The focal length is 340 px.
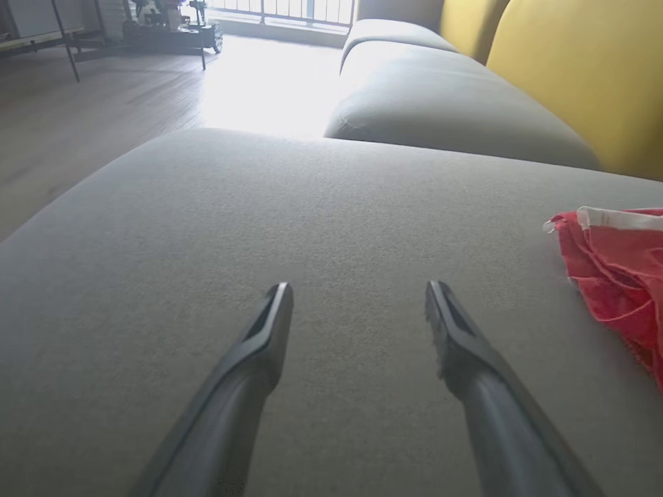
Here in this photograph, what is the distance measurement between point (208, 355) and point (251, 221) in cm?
12.7

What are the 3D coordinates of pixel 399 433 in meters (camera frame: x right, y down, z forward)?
(0.036, 0.098, 0.178)

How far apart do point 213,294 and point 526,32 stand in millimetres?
1263

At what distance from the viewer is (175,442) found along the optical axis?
6.1 centimetres

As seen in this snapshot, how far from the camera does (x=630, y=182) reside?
410 millimetres

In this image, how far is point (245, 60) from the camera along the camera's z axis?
2.24 metres

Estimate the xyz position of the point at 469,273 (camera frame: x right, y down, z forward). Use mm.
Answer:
(106, 19, 254)

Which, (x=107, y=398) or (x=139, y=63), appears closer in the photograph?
(x=107, y=398)

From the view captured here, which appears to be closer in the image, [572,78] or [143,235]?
[143,235]

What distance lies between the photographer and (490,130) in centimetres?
62.9

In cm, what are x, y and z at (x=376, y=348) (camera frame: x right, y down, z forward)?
(2.8, 6.1, 20.7)

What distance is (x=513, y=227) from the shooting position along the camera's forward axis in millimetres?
302

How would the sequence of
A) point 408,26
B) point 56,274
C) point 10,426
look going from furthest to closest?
point 408,26
point 56,274
point 10,426

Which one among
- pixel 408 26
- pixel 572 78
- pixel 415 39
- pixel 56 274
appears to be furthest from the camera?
pixel 408 26

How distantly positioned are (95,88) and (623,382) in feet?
6.89

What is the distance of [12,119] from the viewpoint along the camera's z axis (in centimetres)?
130.2

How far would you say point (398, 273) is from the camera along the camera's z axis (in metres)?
0.25

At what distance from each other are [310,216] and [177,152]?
0.21 m

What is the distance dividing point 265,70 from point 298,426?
2314 mm

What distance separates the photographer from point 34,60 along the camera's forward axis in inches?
75.01

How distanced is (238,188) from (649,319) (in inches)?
13.47

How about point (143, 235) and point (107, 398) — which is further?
point (143, 235)

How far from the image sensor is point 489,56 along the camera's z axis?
135.1cm
